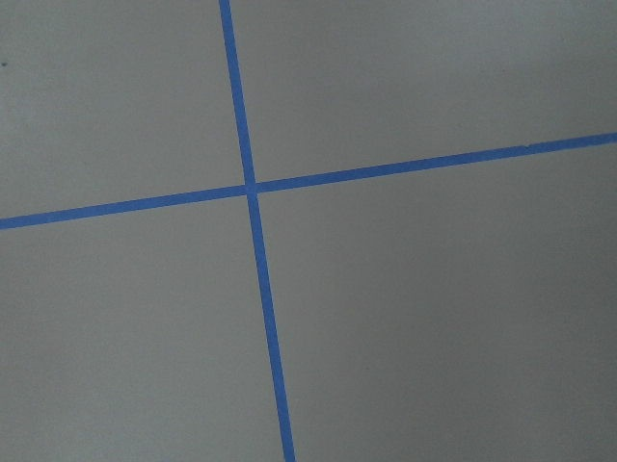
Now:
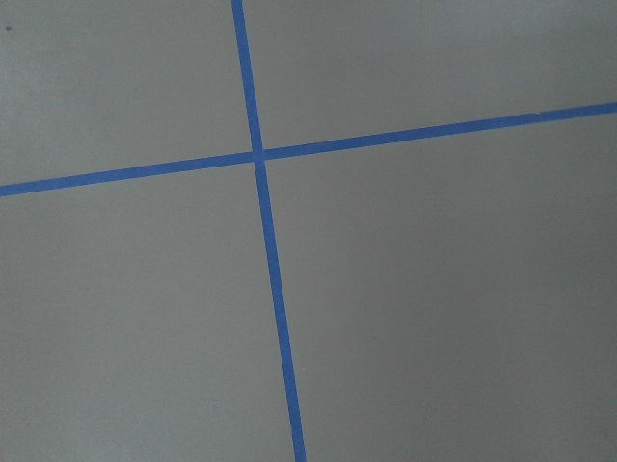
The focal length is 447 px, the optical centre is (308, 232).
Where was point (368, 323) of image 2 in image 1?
[361, 355]
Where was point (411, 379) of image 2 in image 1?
[403, 410]
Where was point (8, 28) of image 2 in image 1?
[3, 64]
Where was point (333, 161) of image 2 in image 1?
[324, 193]
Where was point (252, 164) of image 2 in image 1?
[244, 196]
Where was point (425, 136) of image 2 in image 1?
[416, 168]
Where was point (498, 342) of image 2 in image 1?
[490, 372]
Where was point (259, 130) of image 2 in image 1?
[252, 163]
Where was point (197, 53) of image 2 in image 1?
[190, 88]
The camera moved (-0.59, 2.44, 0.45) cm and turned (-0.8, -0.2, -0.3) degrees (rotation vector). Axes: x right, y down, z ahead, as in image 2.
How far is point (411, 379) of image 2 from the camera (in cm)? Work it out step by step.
In image 1: (403, 410)
Lens distortion: small
With the camera's turn undone = (403, 410) rotated by (0.8, 0.2, 0.3) degrees = (403, 403)
Parallax in y = 403 - 379 = 24 px
Pixels from centre = 403 - 232 = 171 px
Depth = (focal length × move down - pixels from centre × move ahead) / parallax = (447 × 2.44 - 171 × 0.45) / 24 = (1090.68 - 76.95) / 24 = 1013.73 / 24 = 42.2 cm
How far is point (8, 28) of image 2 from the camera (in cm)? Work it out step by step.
In image 1: (3, 64)
Lens distortion: small
With the camera's turn undone = (3, 64) rotated by (0.8, 0.2, 0.3) degrees = (5, 56)
Parallax in y = 56 - 28 = 28 px
Pixels from centre = 56 - 232 = -176 px
Depth = (focal length × move down - pixels from centre × move ahead) / parallax = (447 × 2.44 - (-176) × 0.45) / 28 = (1090.68 - (-79.2)) / 28 = 1169.88 / 28 = 41.8 cm
